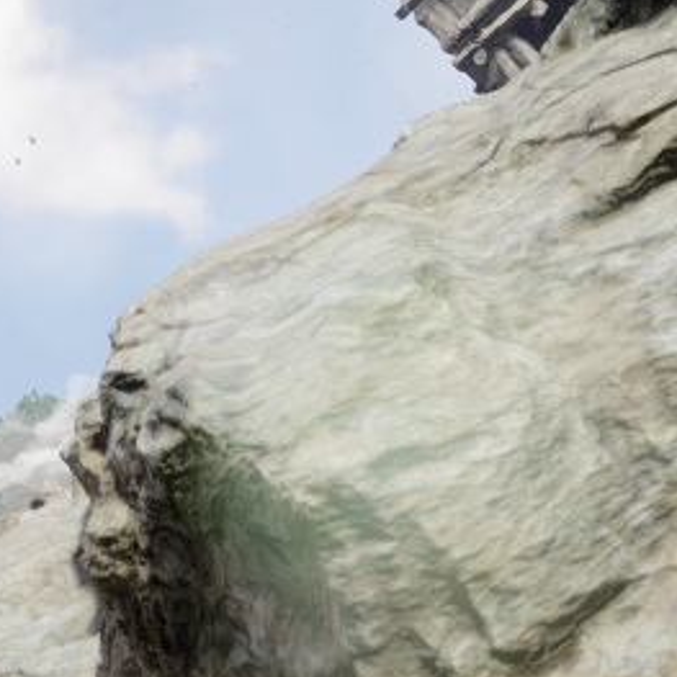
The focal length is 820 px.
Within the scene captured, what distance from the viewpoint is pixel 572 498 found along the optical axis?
8.20 ft

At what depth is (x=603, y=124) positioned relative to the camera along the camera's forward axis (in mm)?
3563

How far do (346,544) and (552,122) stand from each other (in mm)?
2460

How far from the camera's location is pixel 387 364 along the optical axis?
262 centimetres

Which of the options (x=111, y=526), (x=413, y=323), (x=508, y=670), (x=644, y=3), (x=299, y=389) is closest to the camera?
(x=508, y=670)

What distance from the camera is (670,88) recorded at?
11.3ft

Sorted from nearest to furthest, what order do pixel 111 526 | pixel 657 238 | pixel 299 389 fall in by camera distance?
pixel 299 389, pixel 657 238, pixel 111 526

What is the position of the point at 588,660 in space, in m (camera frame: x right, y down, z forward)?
(0.60, 0.82, 2.41)

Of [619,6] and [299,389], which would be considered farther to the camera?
[619,6]

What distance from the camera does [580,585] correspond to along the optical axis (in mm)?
2437

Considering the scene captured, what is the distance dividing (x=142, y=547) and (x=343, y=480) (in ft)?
4.49

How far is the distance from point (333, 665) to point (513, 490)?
709mm

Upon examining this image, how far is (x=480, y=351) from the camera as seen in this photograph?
278cm

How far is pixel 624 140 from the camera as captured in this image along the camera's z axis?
344 centimetres

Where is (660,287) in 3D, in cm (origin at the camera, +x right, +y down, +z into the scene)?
(97, -18, 291)

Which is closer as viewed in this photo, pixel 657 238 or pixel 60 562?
pixel 657 238

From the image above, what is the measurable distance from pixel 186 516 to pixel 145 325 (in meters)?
1.10

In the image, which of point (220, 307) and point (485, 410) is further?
point (220, 307)

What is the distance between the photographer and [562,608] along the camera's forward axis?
2409mm

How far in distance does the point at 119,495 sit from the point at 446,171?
2.23 metres

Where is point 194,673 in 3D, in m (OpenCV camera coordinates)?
(-0.59, 1.31, 3.31)

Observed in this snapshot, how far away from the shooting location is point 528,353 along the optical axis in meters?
2.87

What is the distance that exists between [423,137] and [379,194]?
114 centimetres
